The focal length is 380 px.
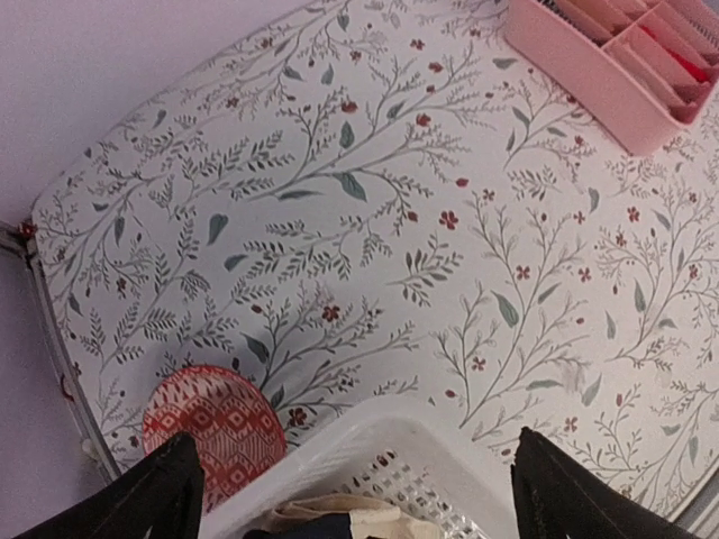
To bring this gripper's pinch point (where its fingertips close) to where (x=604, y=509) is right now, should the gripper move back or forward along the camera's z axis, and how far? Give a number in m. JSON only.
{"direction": "back", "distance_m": 0.041}

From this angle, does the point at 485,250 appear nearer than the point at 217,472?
No

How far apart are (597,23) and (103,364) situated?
636 mm

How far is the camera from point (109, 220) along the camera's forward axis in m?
0.351

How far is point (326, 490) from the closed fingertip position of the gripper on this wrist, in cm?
18.0

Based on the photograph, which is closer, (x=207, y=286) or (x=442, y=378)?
(x=442, y=378)

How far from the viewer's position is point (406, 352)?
300 millimetres

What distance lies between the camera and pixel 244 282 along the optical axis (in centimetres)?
32.3

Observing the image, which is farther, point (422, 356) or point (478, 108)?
point (478, 108)

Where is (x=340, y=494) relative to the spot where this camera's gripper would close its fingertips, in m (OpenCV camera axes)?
(-0.011, 0.108, 0.138)

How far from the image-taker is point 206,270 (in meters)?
0.329

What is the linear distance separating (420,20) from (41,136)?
1.515ft

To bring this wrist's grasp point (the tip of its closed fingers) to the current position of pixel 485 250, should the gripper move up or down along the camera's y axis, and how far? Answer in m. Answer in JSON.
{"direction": "up", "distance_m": 0.063}

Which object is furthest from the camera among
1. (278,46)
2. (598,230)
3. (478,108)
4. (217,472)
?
(278,46)

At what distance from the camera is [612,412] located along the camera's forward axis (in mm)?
271

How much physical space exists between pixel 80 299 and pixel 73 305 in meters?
0.013

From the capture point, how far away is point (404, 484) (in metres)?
0.243

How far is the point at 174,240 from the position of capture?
13.32 inches

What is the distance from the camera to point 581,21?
303 millimetres

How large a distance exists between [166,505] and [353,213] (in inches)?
11.06

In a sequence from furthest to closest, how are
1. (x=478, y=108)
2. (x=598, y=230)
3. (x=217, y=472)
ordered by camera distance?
(x=478, y=108), (x=598, y=230), (x=217, y=472)

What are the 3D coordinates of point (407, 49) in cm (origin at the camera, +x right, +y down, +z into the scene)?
(5.6, -23.5, 37.4)

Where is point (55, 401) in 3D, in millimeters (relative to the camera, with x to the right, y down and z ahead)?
(-350, 160, 331)

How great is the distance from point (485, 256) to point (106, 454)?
1.364ft

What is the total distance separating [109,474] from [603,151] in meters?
0.616

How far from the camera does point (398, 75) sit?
14.39 inches

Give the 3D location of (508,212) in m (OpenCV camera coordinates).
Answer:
(0.135, -0.046, 0.322)
